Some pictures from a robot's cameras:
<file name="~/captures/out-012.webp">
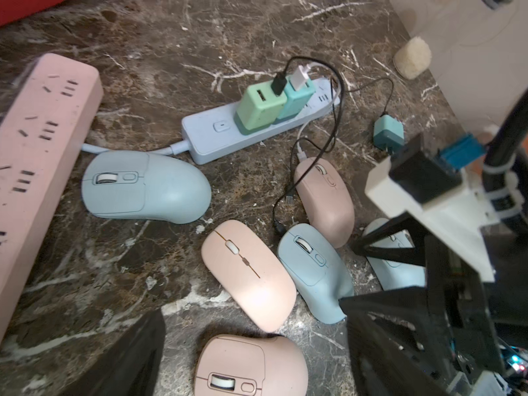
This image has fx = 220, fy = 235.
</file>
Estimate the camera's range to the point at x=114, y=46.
24.5cm
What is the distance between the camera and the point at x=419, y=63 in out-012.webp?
45.5cm
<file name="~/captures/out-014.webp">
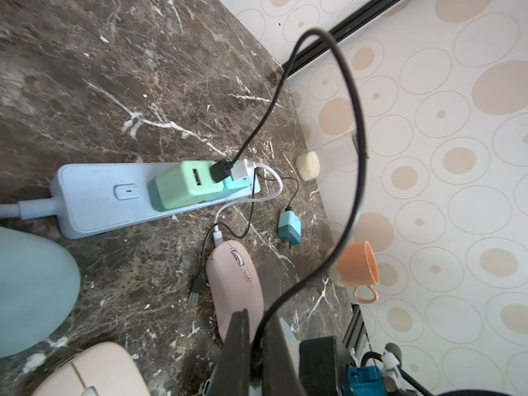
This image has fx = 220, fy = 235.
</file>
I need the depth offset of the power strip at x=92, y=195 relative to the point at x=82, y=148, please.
-2.7cm
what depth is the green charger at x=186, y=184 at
15.5cm
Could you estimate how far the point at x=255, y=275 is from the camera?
25.3cm
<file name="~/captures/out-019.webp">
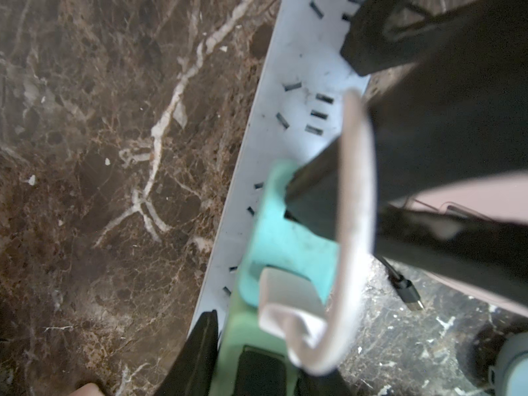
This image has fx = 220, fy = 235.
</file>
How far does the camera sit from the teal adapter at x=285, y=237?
5.8cm
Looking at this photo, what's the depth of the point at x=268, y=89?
9.6cm
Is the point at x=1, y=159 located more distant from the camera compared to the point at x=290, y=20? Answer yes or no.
yes
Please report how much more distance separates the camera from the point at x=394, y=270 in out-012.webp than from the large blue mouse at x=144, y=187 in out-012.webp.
10.1cm
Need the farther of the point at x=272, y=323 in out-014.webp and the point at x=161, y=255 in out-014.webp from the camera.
the point at x=161, y=255 in out-014.webp
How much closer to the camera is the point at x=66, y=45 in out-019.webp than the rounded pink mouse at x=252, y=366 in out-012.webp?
5.8cm
